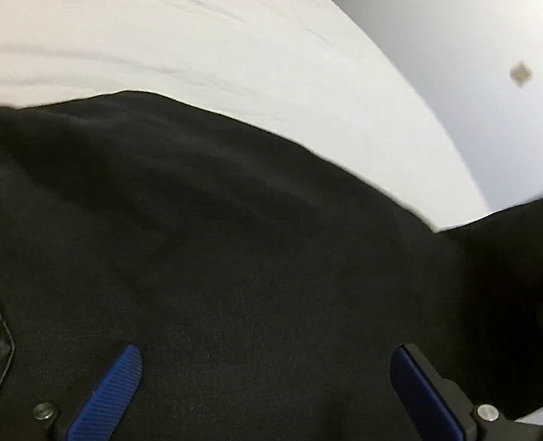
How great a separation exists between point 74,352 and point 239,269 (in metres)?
0.085

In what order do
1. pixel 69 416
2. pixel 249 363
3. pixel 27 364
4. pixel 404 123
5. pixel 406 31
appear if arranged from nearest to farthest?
pixel 69 416 < pixel 27 364 < pixel 249 363 < pixel 404 123 < pixel 406 31

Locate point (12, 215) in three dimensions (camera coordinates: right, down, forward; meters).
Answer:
(-0.115, -0.006, 0.105)

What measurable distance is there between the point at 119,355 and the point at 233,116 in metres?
0.186

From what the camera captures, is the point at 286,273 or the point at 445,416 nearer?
the point at 445,416

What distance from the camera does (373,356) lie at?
156 millimetres

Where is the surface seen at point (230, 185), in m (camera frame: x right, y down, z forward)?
(-0.022, -0.019, 0.170)

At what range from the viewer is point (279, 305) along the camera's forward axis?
0.485 feet

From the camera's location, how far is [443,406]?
6.3cm

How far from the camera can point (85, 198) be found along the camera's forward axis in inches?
5.07

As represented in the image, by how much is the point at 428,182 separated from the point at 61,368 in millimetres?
401

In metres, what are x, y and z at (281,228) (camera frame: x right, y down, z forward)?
(0.006, 0.004, 0.176)

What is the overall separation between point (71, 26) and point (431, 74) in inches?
62.77

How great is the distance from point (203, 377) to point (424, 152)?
1.385ft

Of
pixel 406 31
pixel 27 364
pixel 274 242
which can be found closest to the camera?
pixel 27 364

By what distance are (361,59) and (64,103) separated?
0.522 meters

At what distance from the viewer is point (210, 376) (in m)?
0.112

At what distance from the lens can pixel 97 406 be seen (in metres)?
0.064

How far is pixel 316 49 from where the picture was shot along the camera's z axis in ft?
1.364

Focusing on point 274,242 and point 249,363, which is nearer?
point 249,363

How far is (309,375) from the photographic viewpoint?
132 millimetres

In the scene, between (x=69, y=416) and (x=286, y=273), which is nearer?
(x=69, y=416)

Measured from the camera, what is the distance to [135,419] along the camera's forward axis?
3.49 inches
